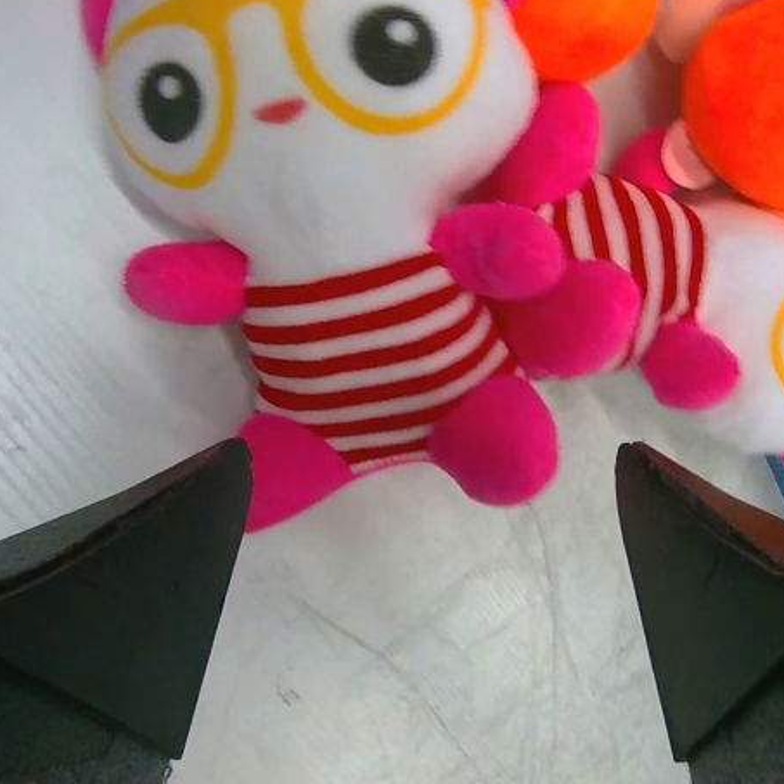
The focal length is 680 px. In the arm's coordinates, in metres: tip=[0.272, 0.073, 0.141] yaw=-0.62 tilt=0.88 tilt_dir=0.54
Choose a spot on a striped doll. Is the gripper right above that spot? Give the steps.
Striped doll: at (751, 341)
Going straight down, the gripper lands at: (345, 409)
Error right in the image ≈ 0.144 m
Error up in the image ≈ 0.020 m
Image right, in the arm's axes = (cos(yaw), sin(yaw)) = (cos(-0.62), sin(-0.62)) = (0.814, -0.581)
Image up, in the arm's axes = (-sin(yaw), cos(yaw)) = (0.581, 0.814)
Move = error right × image right + error up × image up = 0.144 × (0.814, -0.581) + 0.020 × (0.581, 0.814) = (0.129, -0.067) m
Target = tip + move = (0.272, 0.073) + (0.129, -0.067) = (0.401, 0.006) m
Distance to move = √(0.129² + (-0.067)²) = 0.145 m
Lined up (within 0.02 m)? 0.145 ≥ 0.02, so no
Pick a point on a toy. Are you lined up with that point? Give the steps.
Toy: at (307, 104)
Going straight down, the gripper lands at: (345, 409)
Error right in the image ≈ -0.018 m
Error up in the image ≈ 0.083 m
Image right, in the arm's axes = (cos(yaw), sin(yaw)) = (cos(-0.62), sin(-0.62)) = (0.814, -0.581)
Image up, in the arm's axes = (-sin(yaw), cos(yaw)) = (0.581, 0.814)
Move = error right × image right + error up × image up = -0.018 × (0.814, -0.581) + 0.083 × (0.581, 0.814) = (0.034, 0.078) m
Target = tip + move = (0.272, 0.073) + (0.034, 0.078) = (0.306, 0.151) m
Distance to move = √(0.034² + 0.078²) = 0.085 m
Lined up (within 0.02 m)? 0.085 ≥ 0.02, so no
